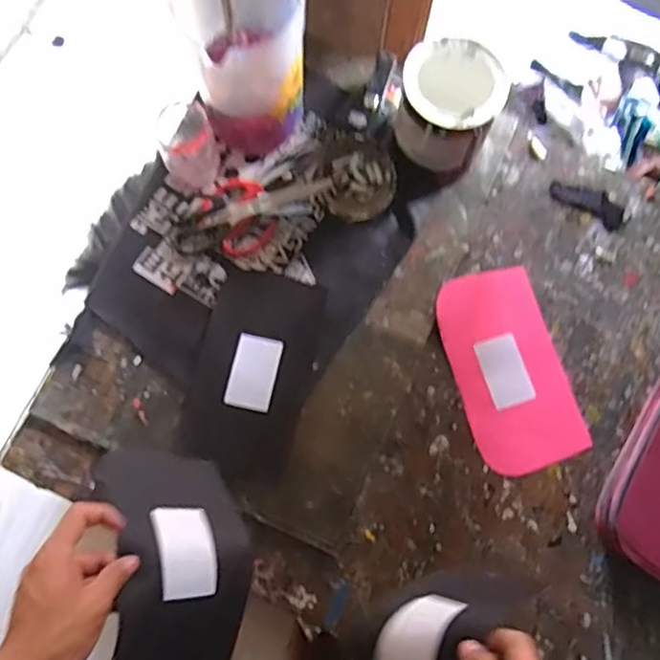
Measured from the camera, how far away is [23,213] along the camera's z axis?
171.0cm

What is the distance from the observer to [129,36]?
172.3 centimetres

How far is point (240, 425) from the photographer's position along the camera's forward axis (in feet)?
2.413

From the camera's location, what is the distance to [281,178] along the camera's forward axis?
2.619 feet

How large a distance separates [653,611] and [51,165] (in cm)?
166.4

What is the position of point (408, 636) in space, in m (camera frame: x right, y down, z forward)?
(0.066, 0.255, 0.541)

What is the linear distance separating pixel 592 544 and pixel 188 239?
0.577 metres

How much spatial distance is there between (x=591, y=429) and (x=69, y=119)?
5.038ft

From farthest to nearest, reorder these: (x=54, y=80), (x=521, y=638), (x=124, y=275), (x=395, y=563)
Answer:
(x=54, y=80)
(x=124, y=275)
(x=395, y=563)
(x=521, y=638)

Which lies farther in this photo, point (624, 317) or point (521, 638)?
point (624, 317)

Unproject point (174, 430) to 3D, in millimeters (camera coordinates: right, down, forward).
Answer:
(-175, 114, 734)

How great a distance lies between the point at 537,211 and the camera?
2.637 ft

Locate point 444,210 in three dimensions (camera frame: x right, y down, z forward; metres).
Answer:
(0.139, -0.145, 0.791)

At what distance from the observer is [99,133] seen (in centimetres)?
176.5

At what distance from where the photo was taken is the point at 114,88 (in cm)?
175.1

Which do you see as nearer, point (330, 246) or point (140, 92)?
point (330, 246)

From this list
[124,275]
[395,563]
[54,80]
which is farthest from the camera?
[54,80]

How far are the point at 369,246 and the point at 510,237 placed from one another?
176mm

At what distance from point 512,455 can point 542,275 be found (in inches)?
8.78

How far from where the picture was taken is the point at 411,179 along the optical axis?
792 millimetres

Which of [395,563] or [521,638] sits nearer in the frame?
[521,638]

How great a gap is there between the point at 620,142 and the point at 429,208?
0.347 meters

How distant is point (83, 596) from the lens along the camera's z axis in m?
0.469
